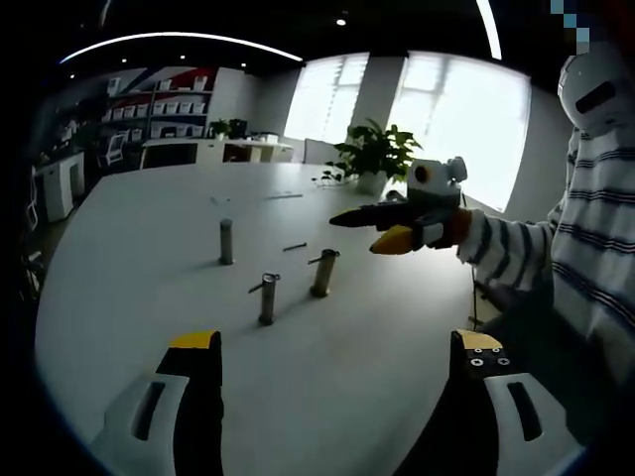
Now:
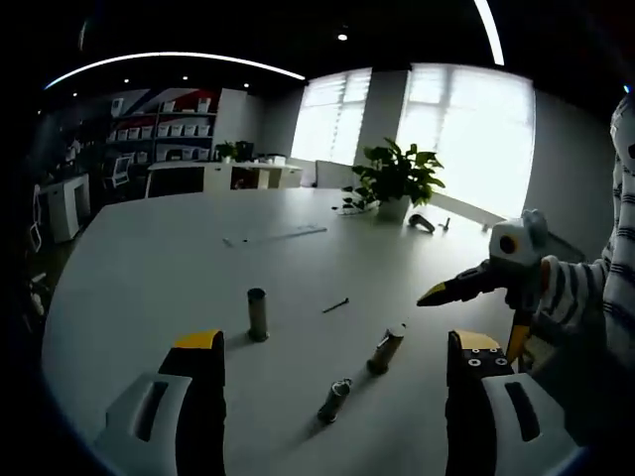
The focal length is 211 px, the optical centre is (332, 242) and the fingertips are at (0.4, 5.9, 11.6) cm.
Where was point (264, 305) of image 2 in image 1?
[231, 234]
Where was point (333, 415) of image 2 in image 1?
[270, 314]
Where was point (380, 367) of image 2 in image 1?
[320, 290]
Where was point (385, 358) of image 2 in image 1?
[323, 278]
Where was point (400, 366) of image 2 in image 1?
[340, 294]
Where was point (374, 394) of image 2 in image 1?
[312, 310]
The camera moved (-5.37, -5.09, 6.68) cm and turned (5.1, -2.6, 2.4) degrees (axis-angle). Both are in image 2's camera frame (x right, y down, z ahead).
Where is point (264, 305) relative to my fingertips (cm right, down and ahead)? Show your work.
Same point in image 1: (231, 234)
Lens distortion: too large to triangulate
Estimated depth ~ 20.7 cm
Right of the camera ~ -7.2 cm
Down from the camera ~ 6.6 cm
Offset = (right, down, depth) - fingertips = (-7.2, 6.6, 20.7) - (0.4, 5.9, 11.6) = (-7.6, 0.7, 9.1) cm
Is that point where the fingertips would close? no
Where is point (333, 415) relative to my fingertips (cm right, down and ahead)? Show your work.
Same point in image 1: (270, 314)
Lens distortion: too large to triangulate
Estimated depth ~ 13.7 cm
Right of the camera ~ 0.1 cm
Down from the camera ~ 14.9 cm
Offset = (right, down, depth) - fingertips = (0.1, 14.9, 13.7) - (0.4, 5.9, 11.6) = (-0.3, 9.0, 2.1) cm
Is that point where the fingertips would close? no
